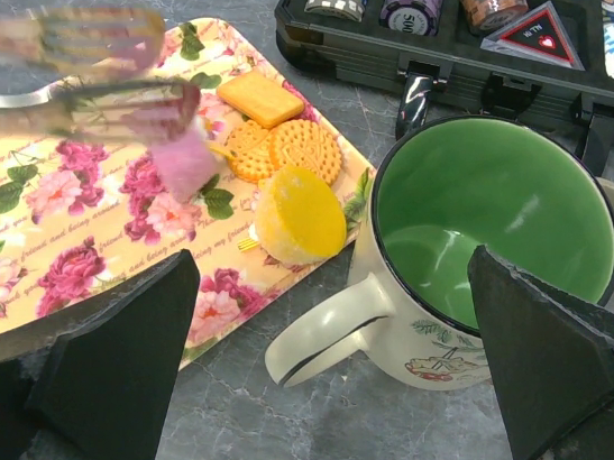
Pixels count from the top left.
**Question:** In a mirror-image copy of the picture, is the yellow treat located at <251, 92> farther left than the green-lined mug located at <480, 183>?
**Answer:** no

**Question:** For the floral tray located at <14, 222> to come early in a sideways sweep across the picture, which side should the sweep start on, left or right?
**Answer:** left

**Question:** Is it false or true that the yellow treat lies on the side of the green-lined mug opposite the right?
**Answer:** true

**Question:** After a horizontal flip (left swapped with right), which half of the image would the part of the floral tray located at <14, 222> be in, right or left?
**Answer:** right

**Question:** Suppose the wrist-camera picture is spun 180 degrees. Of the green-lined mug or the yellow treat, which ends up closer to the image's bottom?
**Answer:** the yellow treat

